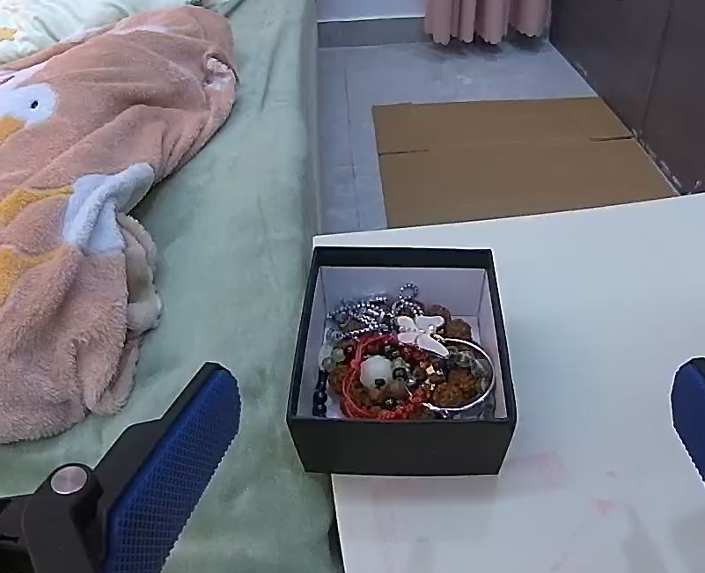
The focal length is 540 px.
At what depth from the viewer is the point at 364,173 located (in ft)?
4.061

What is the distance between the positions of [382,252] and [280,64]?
0.459m

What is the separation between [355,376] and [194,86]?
424 millimetres

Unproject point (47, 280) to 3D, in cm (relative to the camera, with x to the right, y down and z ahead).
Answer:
(-19.9, 0.3, 31.2)

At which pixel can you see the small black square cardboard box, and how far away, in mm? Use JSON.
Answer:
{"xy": [400, 447], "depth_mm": 255}

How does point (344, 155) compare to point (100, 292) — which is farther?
point (344, 155)

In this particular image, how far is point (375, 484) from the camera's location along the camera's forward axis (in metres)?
0.279

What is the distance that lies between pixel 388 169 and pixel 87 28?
0.756 meters

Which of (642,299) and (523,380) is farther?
(642,299)

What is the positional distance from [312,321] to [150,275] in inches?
5.99

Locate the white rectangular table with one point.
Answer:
(673,355)

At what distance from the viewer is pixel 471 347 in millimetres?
303

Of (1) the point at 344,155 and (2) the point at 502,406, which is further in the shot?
(1) the point at 344,155

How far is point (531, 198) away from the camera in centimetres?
112.9

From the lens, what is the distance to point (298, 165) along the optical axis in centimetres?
52.5

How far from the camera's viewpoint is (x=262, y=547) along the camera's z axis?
260mm

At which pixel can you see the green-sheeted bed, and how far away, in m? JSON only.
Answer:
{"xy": [242, 196], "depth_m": 0.468}

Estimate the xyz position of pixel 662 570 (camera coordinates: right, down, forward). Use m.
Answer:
(0.150, 0.156, 0.221)

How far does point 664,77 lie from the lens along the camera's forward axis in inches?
42.39

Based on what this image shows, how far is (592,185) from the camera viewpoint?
3.747 feet
